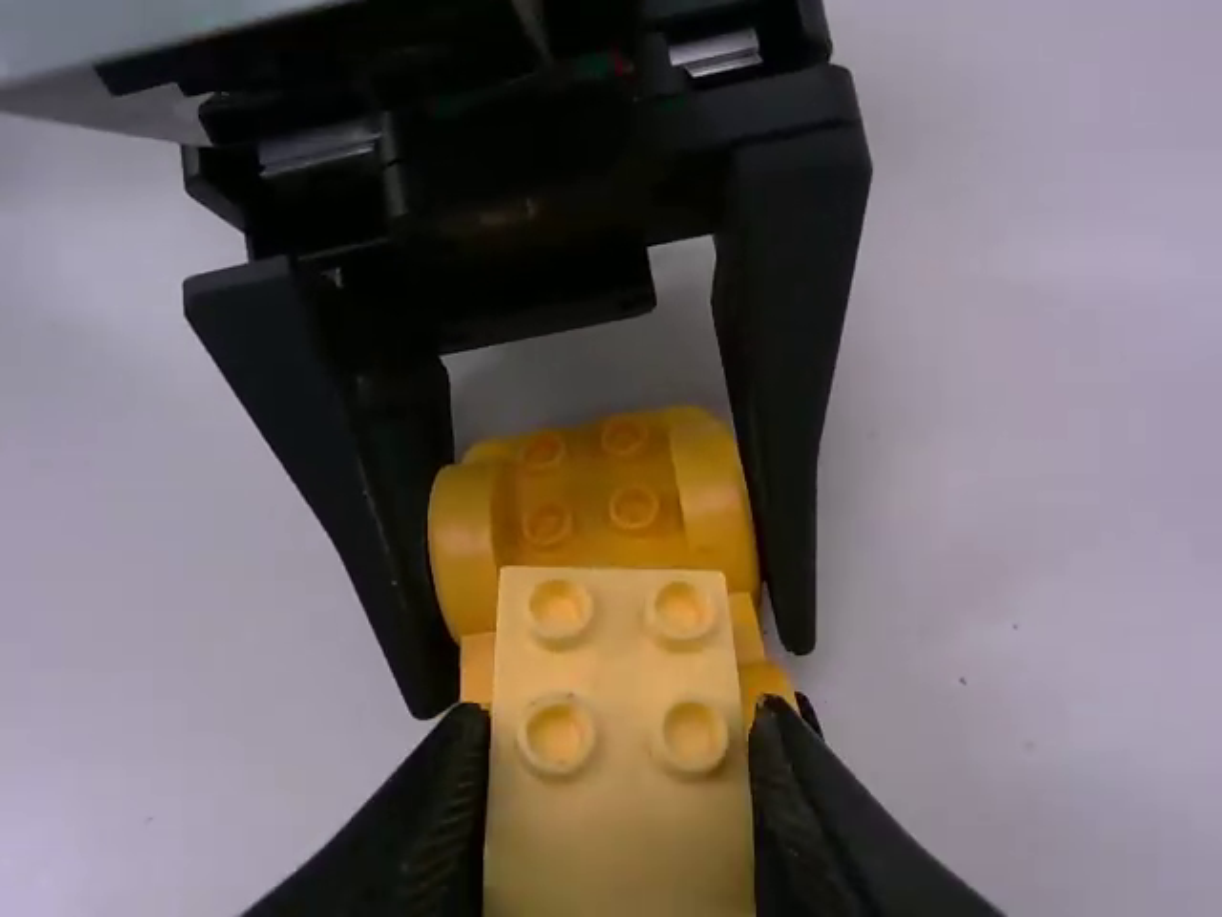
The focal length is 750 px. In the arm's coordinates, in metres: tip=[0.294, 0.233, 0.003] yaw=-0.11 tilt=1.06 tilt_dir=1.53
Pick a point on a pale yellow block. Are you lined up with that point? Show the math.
Pale yellow block: pixel (617, 782)
Spot straight below the gripper: (618, 742)
Gap right in the image ≈ 0.001 m
Gap up in the image ≈ -0.006 m
Image right, in the arm's axes = (cos(yaw), sin(yaw)) = (cos(-0.11), sin(-0.11)) = (0.994, -0.110)
Image up, in the arm's axes = (-sin(yaw), cos(yaw)) = (0.110, 0.994)
Move = gap right * image right + gap up * image up = 0.001 * (0.994, -0.110) + (-0.006) * (0.110, 0.994) = (0.000, -0.006) m
Target = tip + move = (0.294, 0.233) + (0.000, -0.006) = (0.294, 0.227) m
Distance to move = sqrt(0.000^2 + (-0.006)^2) = 0.006 m
Lined up (within 0.02 m)? 0.006 < 0.02, so yes
